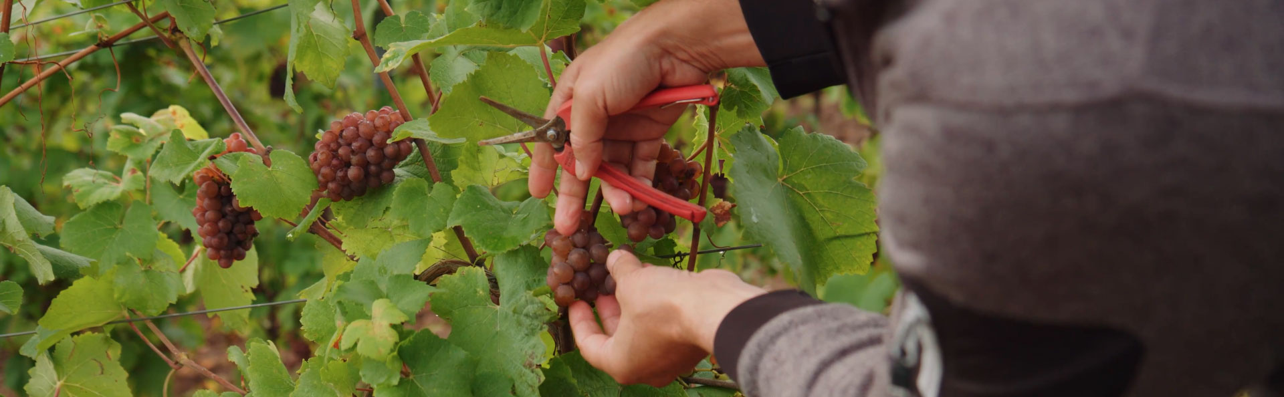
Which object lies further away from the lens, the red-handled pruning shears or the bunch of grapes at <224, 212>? The bunch of grapes
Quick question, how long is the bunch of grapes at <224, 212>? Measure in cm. Around 12.5 centimetres
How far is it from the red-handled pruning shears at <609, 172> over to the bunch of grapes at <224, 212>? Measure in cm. Around 43.7 centimetres
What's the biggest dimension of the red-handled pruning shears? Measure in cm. Around 18.2 centimetres
